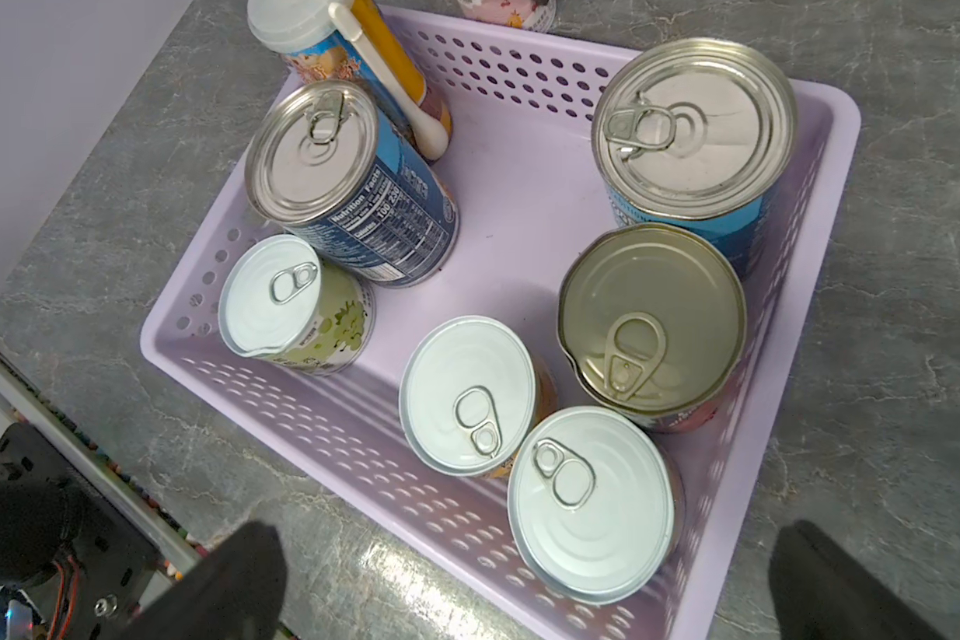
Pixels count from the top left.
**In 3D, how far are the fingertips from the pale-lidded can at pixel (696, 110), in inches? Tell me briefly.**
Around 7.4in, I'd say.

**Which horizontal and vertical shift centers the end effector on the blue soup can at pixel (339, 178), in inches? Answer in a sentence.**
I'd say 3.8in left and 0.0in up.

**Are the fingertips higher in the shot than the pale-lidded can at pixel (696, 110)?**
No.

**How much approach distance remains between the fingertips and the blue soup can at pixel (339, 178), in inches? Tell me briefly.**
7.9in.

